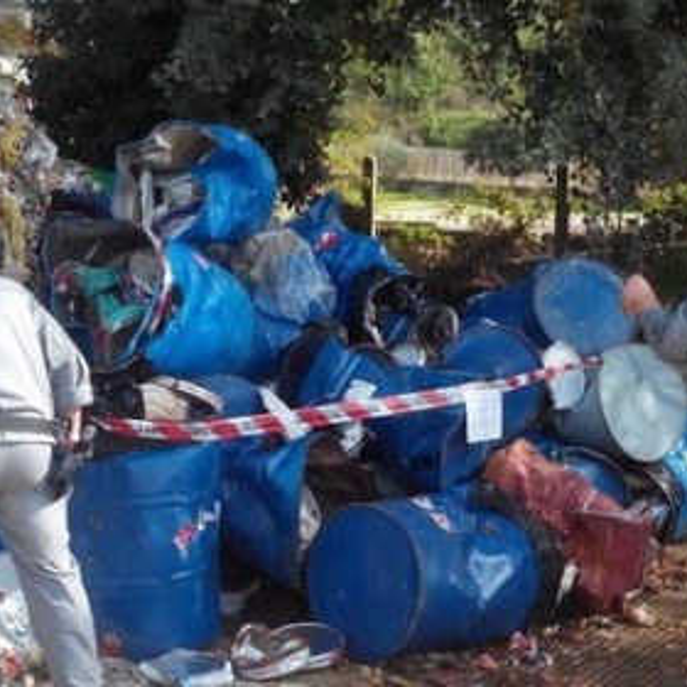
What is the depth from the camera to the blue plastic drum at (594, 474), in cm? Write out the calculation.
Opposite edges: (559, 448), (632, 500)
Real size across the line of sight ≈ 35.8 cm
Size in pixels = sqrt((632 - 559)^2 + (500 - 448)^2) = 90 px
Focal length ≈ 1520 px
Depth = focal length * real size / size in pixels = 1520 * 35.8 / 90 = 604.6 cm
